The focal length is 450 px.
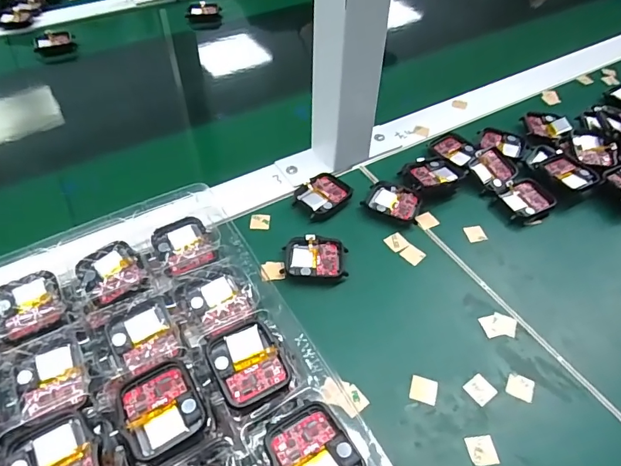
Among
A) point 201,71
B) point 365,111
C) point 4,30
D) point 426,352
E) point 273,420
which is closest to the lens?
point 273,420

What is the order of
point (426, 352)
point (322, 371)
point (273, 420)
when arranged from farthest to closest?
point (426, 352), point (322, 371), point (273, 420)

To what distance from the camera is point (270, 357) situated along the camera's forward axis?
24.6 centimetres

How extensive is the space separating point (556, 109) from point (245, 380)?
42.5 centimetres

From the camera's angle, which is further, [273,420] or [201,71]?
[201,71]

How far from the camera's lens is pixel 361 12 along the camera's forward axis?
1.004 feet

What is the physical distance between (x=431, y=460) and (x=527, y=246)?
7.54 inches

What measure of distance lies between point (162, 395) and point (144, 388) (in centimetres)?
1.1

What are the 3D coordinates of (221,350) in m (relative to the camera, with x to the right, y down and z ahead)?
(-0.049, 0.065, 0.247)

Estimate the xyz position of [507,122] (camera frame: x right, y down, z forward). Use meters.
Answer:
(0.196, -0.110, 0.446)

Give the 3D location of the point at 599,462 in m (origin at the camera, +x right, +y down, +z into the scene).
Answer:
(0.164, 0.130, 0.253)

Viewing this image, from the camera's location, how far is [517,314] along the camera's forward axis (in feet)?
1.030

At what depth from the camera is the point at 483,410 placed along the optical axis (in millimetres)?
269

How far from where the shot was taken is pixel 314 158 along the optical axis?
41.2cm

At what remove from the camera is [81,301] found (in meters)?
0.278

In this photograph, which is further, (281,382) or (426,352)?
(426,352)

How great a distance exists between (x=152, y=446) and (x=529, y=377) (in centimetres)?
22.6

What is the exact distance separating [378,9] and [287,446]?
0.931ft

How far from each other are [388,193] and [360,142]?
0.054 m

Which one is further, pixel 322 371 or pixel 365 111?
pixel 365 111

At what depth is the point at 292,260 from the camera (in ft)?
1.091

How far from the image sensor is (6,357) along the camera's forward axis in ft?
0.816

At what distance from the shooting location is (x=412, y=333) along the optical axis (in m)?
0.301
